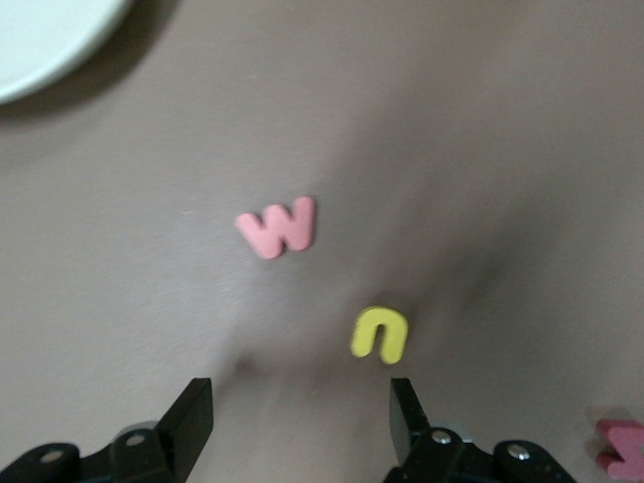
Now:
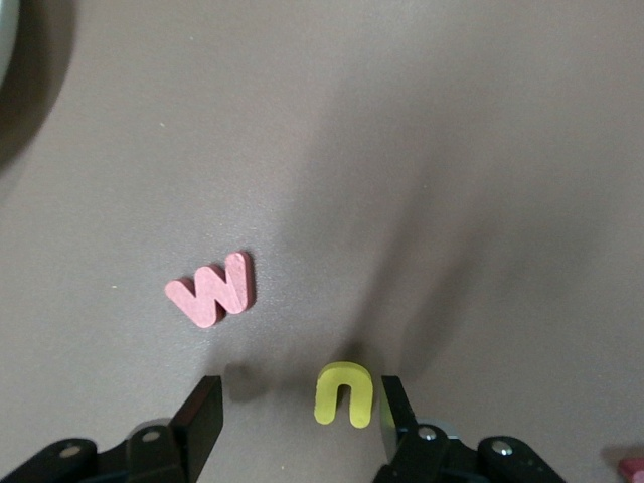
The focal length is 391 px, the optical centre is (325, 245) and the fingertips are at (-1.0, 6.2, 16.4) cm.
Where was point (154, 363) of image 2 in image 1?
[212, 287]
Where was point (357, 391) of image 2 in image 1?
[392, 331]
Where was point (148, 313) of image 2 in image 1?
[215, 240]
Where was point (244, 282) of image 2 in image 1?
[307, 224]
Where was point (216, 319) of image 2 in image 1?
[278, 253]
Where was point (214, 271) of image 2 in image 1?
[282, 210]
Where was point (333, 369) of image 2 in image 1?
[373, 310]
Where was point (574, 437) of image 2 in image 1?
[564, 396]
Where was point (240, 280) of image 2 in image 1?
[305, 221]
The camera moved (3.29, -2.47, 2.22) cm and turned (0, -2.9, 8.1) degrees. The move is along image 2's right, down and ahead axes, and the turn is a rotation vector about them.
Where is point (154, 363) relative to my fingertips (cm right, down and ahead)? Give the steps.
Match in image 1: (212, 287)
Lens distortion: small
With the camera's turn undone = (212, 287) rotated by (0, 2.9, -8.1) degrees = (240, 300)
Shift in x = 240 - 154 = 86 px
Pixels from centre = 240 - 325 = -85 px
Depth = (focal length × move right - pixels from centre × move ahead) / shift = (391 × 3.29 - (-85) × 2.22) / 86 = (1286.39 - (-188.7)) / 86 = 1475.09 / 86 = 17.2 cm
Right of the camera = (x - centre x) × depth / focal length = (154 - 325) × 17.2 / 391 = -7.5 cm
Down from the camera = (y - centre y) × depth / focal length = (363 - 245) × 17.2 / 391 = 5.2 cm
Offset = (right, down, depth) - fingertips = (-7.5, 5.2, 17.2) - (-1.0, 6.2, 16.4) = (-6.5, -1.0, 0.8) cm
Is that point where the fingertips would close? no
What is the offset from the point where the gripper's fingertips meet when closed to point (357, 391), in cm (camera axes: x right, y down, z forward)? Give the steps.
Match in image 1: (392, 331)
Lens distortion: small
With the camera's turn undone = (392, 331) rotated by (0, 2.9, -8.1) degrees = (424, 320)
Shift in y = 320 - 391 = -71 px
Pixels from centre = 320 - 245 = 75 px
Depth = (focal length × move down - pixels from centre × move ahead) / shift = (391 × (-2.47) - 75 × 2.22) / (-71) = (-965.77 - 166.5) / (-71) = -1132.27 / (-71) = 15.9 cm
Right of the camera = (x - centre x) × depth / focal length = (357 - 325) × 15.9 / 391 = 1.3 cm
Down from the camera = (y - centre y) × depth / focal length = (391 - 245) × 15.9 / 391 = 5.9 cm
Offset = (right, down, depth) - fingertips = (1.3, 5.9, 15.9) - (-1.0, 6.2, 16.4) = (2.3, -0.3, -0.5) cm
Is that point where the fingertips would close? maybe
